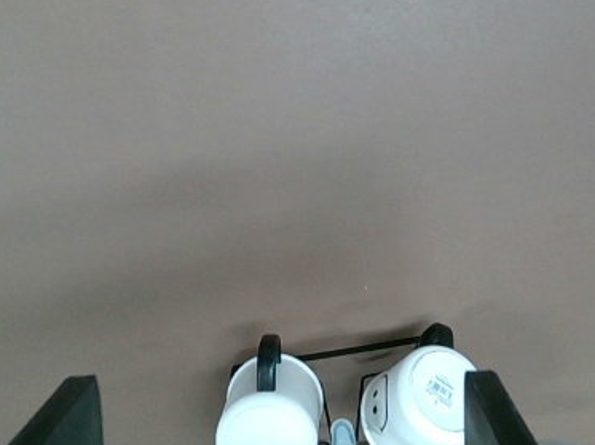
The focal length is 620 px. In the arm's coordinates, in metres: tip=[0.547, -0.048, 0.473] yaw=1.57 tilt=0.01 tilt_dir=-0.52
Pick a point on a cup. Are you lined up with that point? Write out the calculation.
Cup: pixel (265, 439)
Spot straight below the gripper: (312, 158)
Error right in the image ~ -0.042 m
Error up in the image ~ -0.221 m
Image right, in the arm's axes = (cos(yaw), sin(yaw)) = (cos(1.57), sin(1.57)) = (0.001, 1.000)
Image up, in the arm's axes = (-sin(yaw), cos(yaw)) = (-1.000, 0.001)
Move = error right * image right + error up * image up = -0.042 * (0.001, 1.000) + (-0.221) * (-1.000, 0.001) = (0.221, -0.042) m
Target = tip + move = (0.547, -0.048) + (0.221, -0.042) = (0.768, -0.090) m
Distance to move = sqrt(0.221**2 + (-0.042)**2) = 0.225 m
Lined up (within 0.02 m)? 0.225 >= 0.02, so no
